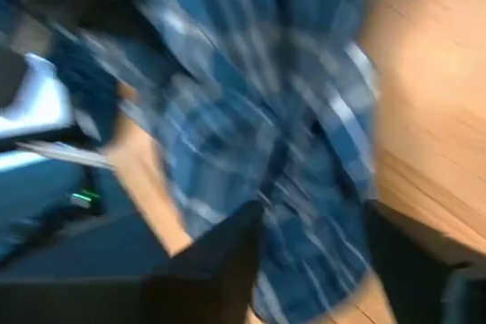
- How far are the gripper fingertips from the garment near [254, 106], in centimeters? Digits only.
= 8.1
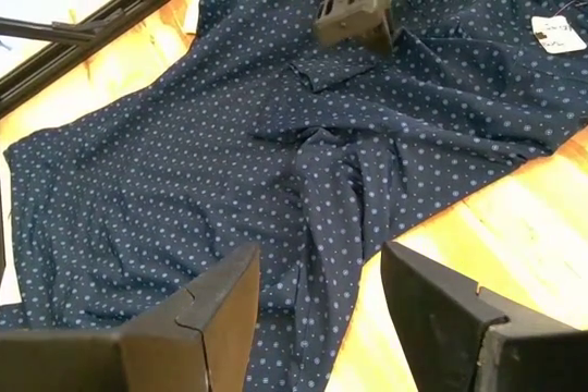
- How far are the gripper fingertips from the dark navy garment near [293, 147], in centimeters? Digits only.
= 28.8
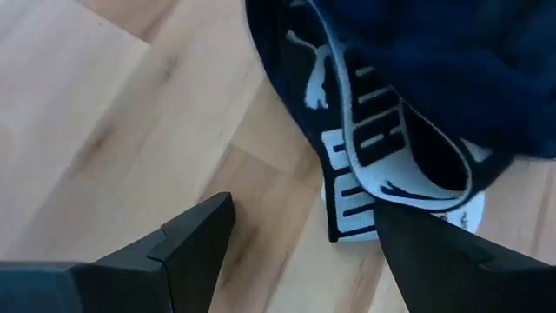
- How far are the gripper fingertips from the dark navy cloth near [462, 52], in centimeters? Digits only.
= 7.0
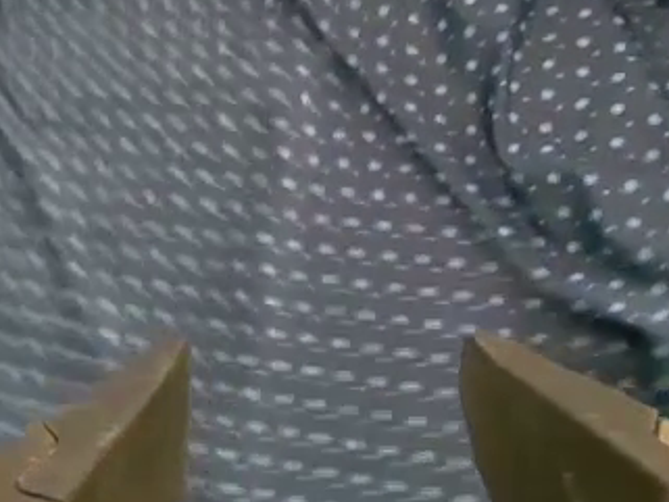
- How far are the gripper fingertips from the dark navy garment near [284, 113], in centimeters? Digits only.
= 25.0
